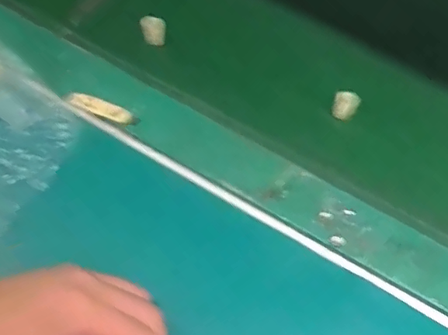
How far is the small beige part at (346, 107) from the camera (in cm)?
50.7
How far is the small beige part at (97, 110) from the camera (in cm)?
50.0
